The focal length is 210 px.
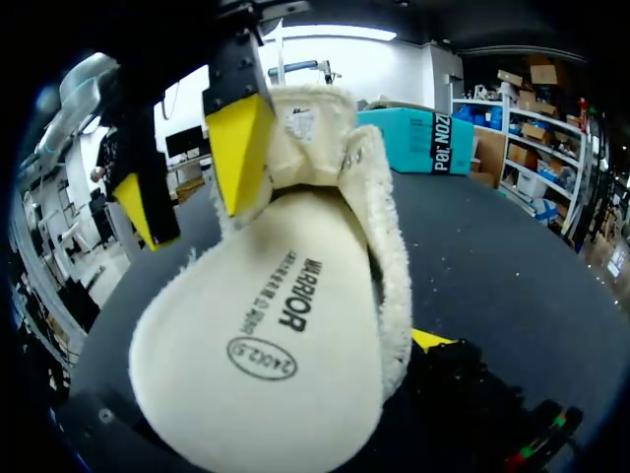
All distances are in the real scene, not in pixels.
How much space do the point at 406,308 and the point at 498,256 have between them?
0.174m

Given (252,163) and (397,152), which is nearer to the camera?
(252,163)

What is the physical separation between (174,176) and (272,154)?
3529 mm

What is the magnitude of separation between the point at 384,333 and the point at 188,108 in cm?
369.5

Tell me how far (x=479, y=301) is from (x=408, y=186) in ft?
0.857

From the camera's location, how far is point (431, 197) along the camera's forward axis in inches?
11.39

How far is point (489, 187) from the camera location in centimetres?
36.2

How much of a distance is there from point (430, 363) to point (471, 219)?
24.0cm

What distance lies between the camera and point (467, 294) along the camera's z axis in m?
0.130

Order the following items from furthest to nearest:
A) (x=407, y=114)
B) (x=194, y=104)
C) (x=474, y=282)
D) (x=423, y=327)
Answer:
1. (x=194, y=104)
2. (x=407, y=114)
3. (x=474, y=282)
4. (x=423, y=327)

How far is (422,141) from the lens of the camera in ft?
1.196

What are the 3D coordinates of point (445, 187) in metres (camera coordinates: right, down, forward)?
(0.221, -0.122, 0.334)

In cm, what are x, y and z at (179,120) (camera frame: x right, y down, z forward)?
(-232.5, -204.4, 208.5)

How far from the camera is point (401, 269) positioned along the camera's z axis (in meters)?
0.080

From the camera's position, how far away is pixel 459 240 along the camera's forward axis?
7.39 inches

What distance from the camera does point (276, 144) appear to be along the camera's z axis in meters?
0.135

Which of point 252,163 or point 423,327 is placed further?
point 423,327

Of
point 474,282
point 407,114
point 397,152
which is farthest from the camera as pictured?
point 397,152

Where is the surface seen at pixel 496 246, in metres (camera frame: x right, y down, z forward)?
(0.187, -0.006, 0.175)

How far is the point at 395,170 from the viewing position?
0.427 m

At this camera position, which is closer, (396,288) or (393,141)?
(396,288)

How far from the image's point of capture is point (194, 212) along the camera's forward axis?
308mm

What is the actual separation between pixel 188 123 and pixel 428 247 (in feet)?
11.835
